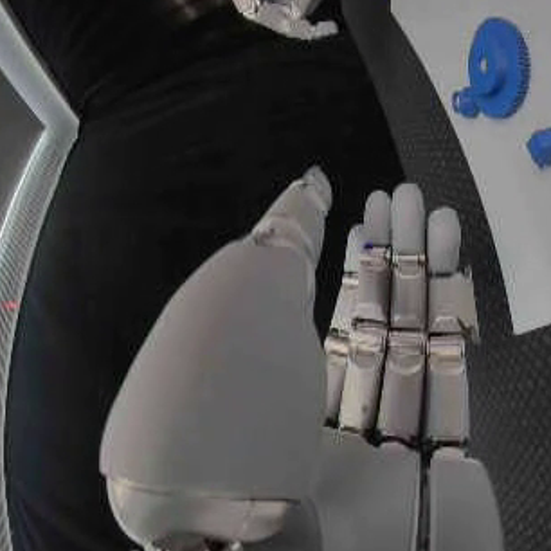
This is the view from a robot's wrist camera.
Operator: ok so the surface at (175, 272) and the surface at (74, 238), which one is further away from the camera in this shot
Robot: The surface at (74, 238).
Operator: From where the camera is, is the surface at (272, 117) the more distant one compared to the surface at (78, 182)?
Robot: No.
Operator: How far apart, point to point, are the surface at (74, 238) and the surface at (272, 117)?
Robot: 99.6 centimeters.
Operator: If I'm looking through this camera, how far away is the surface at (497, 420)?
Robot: 14.2 centimeters.
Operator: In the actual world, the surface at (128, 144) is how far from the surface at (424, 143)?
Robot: 131.0 centimeters.
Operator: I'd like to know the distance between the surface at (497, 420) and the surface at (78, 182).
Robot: 170.2 centimeters.
